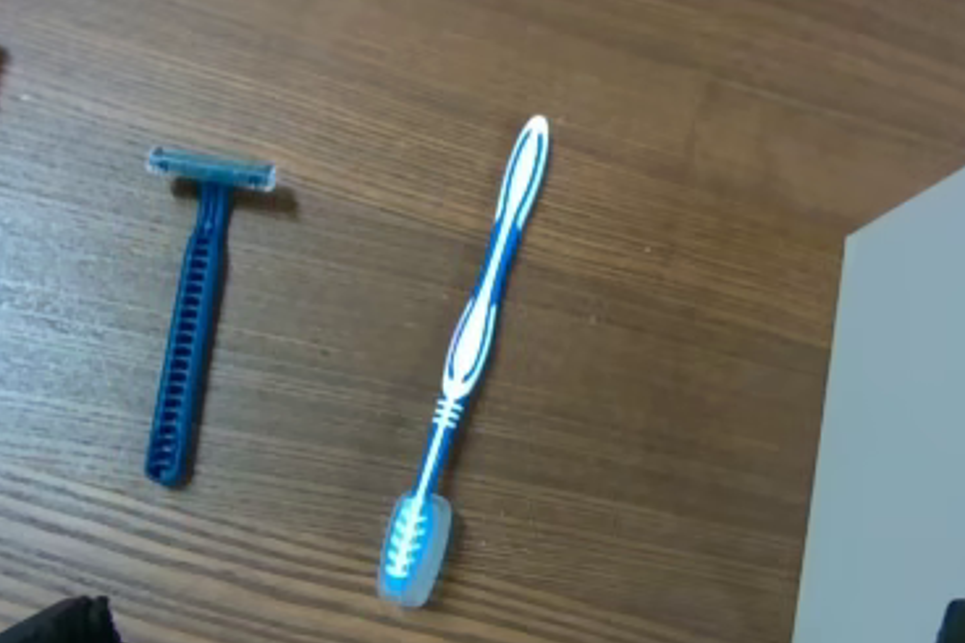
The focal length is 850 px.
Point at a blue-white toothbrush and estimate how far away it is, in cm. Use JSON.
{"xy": [418, 526], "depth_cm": 27.5}
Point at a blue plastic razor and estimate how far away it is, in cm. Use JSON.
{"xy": [221, 177], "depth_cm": 29.2}
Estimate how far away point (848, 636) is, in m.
0.280
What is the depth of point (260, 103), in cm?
31.8
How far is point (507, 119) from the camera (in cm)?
33.8
